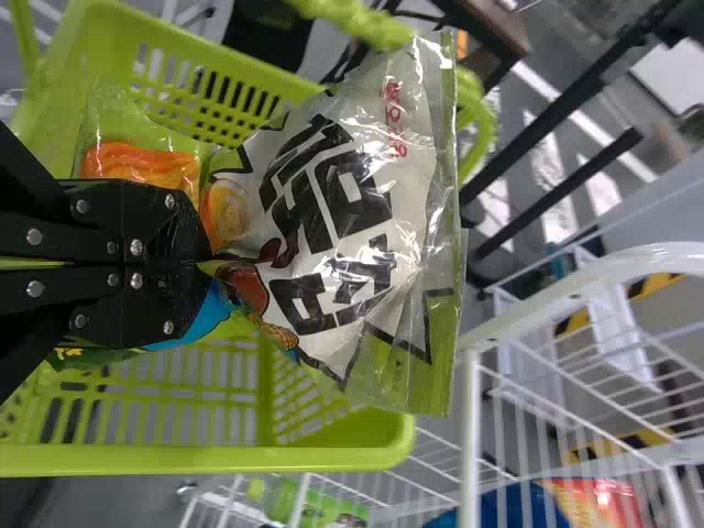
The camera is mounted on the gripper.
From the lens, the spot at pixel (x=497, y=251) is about 2.32 m away.
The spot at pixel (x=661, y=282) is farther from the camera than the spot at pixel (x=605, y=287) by 1.48 m.
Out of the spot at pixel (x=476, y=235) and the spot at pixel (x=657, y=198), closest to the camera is the spot at pixel (x=657, y=198).
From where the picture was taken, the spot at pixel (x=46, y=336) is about 0.11 m away.
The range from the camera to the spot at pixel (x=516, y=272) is 2.28 m.
